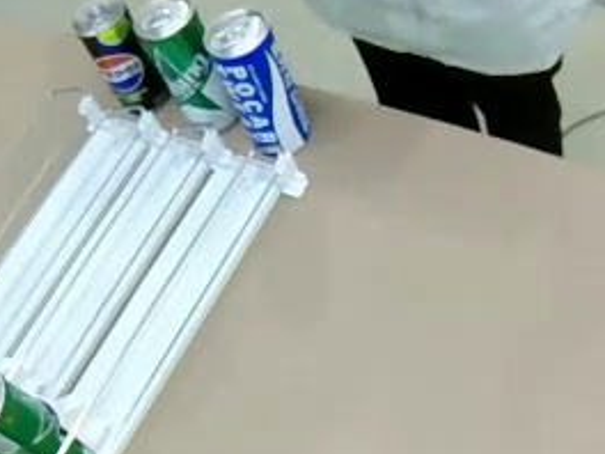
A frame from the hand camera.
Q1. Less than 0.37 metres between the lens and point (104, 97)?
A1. No

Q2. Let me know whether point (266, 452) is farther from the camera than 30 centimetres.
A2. Yes

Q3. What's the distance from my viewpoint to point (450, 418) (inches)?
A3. 22.2 inches

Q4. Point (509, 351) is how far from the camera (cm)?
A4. 57.9 centimetres

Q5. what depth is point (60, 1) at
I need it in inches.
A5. 94.3 inches

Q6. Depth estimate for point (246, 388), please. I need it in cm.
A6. 61.4 centimetres

